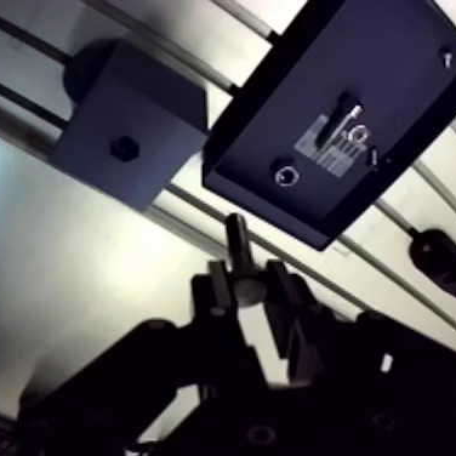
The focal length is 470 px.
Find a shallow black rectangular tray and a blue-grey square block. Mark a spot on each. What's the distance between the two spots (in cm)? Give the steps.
Shallow black rectangular tray: pixel (403, 62), depth ~ 28.9 cm
Blue-grey square block: pixel (155, 102), depth ~ 26.6 cm
Difference across the image ~ 18.5 cm
Depth difference = 28.9 - 26.6 = 2.3 cm
Distance = sqrt(difference across the image**2 + depth difference**2) = sqrt(18.5**2 + 2.3**2) = 18.6 cm
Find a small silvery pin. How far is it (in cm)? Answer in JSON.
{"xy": [348, 119], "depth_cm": 31.3}
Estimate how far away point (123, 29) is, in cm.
30.2
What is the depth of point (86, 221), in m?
0.402
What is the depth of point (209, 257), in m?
0.418
